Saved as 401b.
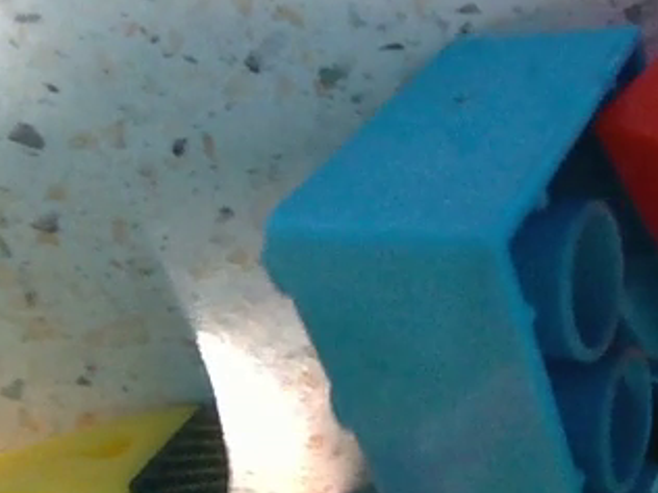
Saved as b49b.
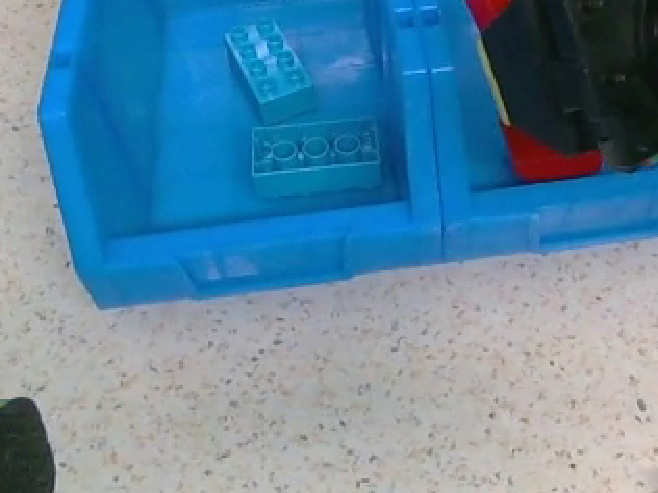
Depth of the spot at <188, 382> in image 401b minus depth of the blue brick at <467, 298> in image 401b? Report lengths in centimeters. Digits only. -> 3.9
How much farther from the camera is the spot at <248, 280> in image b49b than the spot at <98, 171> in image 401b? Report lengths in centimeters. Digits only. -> 28.6
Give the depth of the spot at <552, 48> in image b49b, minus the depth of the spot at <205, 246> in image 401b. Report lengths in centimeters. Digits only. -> 16.9
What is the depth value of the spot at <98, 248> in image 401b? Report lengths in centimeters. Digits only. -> 8.4
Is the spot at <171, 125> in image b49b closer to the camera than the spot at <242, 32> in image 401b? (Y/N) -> N
